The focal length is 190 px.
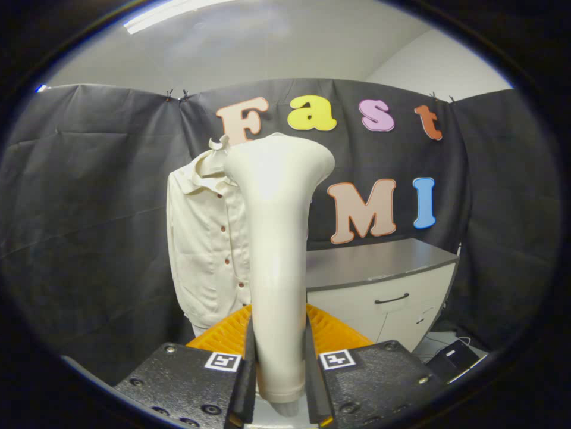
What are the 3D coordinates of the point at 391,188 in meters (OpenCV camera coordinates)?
(0.521, -0.150, 0.851)

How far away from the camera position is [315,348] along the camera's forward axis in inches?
2.89

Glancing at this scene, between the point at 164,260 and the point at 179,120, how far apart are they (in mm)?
811

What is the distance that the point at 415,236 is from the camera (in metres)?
0.878

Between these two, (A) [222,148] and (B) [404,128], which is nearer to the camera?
(A) [222,148]

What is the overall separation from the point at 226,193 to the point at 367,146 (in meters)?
0.718

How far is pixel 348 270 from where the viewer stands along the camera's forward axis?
547 mm

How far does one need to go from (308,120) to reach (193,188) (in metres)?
0.653

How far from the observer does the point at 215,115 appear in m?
0.841

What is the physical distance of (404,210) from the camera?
0.863m

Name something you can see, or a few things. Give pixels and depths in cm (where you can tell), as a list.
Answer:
- steamer [278, 251]: 10.4 cm
- cream shirt [206, 251]: 52.0 cm
- grey-topped cabinet [384, 279]: 45.8 cm
- booth wall [75, 196]

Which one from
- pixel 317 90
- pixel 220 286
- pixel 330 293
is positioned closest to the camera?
pixel 330 293

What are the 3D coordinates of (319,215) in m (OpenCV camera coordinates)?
(0.156, 0.007, 0.882)

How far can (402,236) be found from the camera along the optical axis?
2.882ft

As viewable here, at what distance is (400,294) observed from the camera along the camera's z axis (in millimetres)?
460

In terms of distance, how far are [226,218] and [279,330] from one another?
0.461m

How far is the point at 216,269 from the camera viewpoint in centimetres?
51.3
